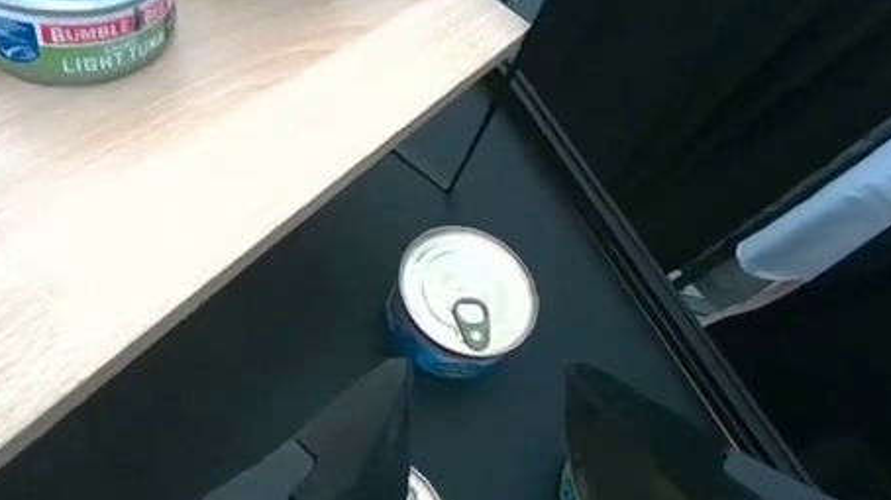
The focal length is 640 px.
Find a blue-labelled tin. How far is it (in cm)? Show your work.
Pixel: (466, 304)
Opposite edges: (427, 371), (494, 238)
Span in pixels = √((494 − 427)² + (371 − 238)²) = 149 px
Physical span ≈ 9.1 cm
Depth = focal length × physical span ÷ span in pixels = 640 × 9.1 ÷ 149 = 39.1 cm
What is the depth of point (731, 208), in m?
1.304
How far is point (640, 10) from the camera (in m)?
1.294
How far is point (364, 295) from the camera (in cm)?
39.6
